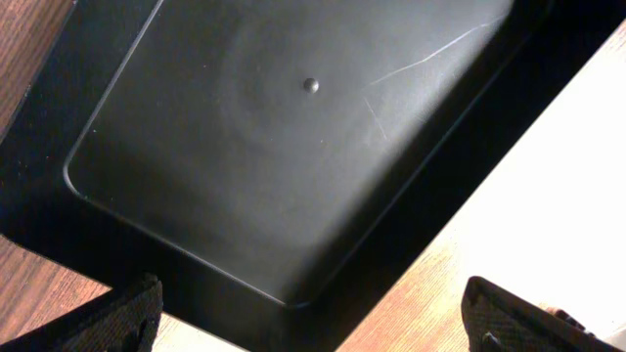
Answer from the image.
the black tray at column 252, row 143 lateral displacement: 0.033 m to the left
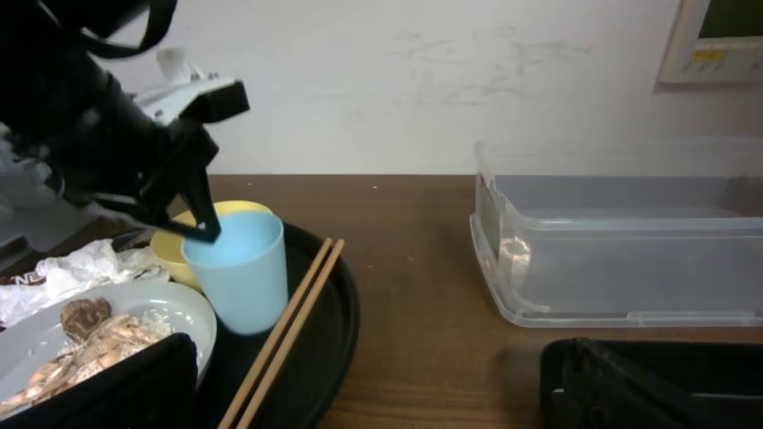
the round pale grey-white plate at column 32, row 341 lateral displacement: 0.289 m to the left
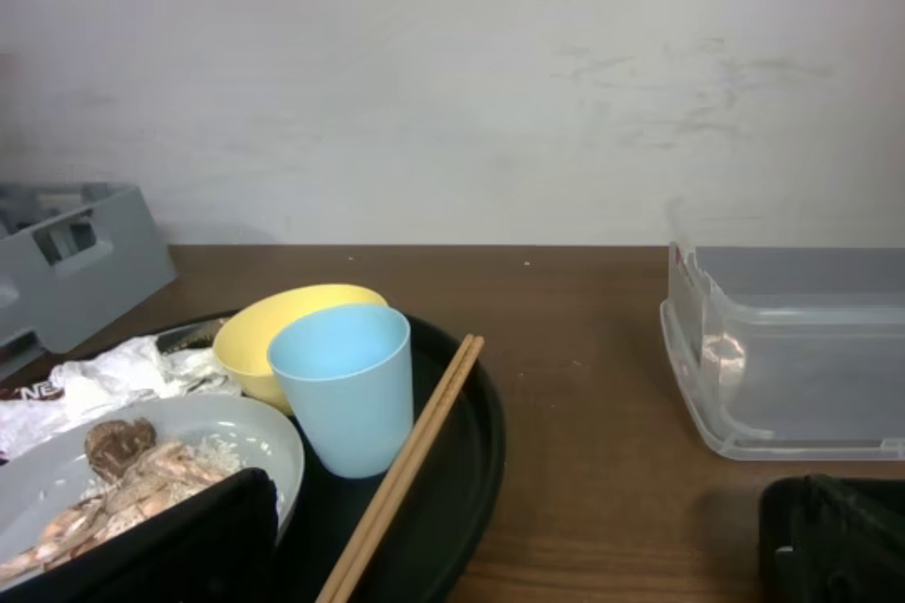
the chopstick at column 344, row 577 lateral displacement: 0.090 m to the left
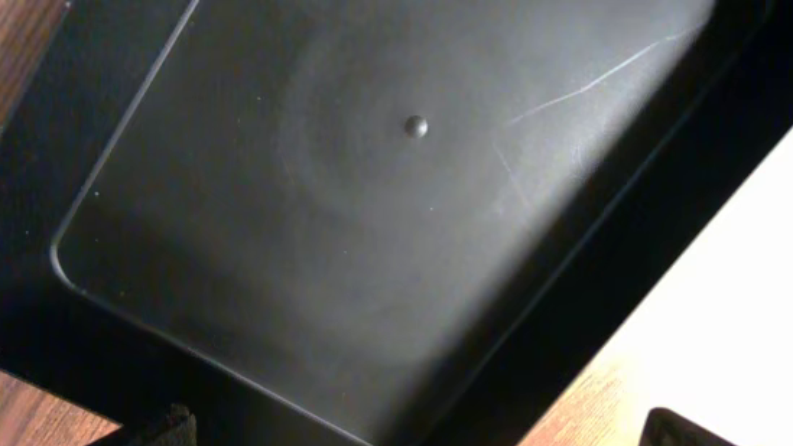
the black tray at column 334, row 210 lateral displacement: 0.031 m to the left
